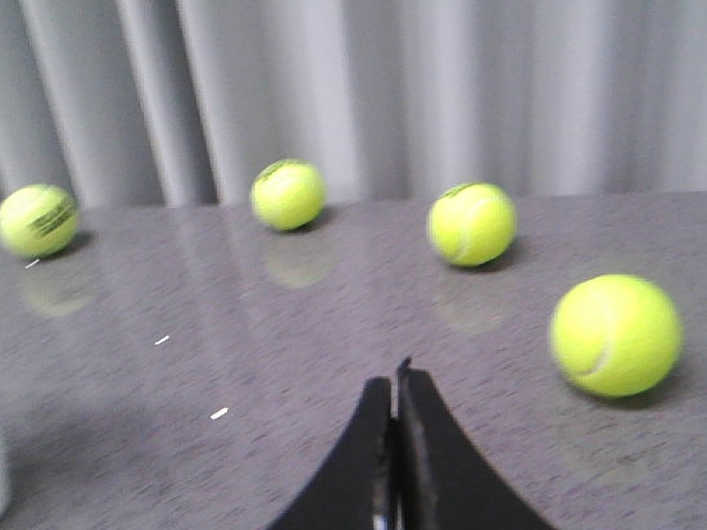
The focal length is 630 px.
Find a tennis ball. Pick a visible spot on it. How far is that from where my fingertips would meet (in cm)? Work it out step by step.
Where the fingertips would meet: at (400, 420), depth ≈ 11.7 cm
Tennis ball: at (615, 333), depth ≈ 32.1 cm
Ahead = object depth − fingertip depth = 32.1 − 11.7 = 20.4 cm
Right of the fingertips ≈ 11.1 cm
Down from the fingertips ≈ 1.1 cm
Distance = √(ahead² + right² + down²) = √(20.4² + 11.1² + 1.1²) = 23.3 cm
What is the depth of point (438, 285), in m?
0.486
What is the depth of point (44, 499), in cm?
32.5
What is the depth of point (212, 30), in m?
0.629
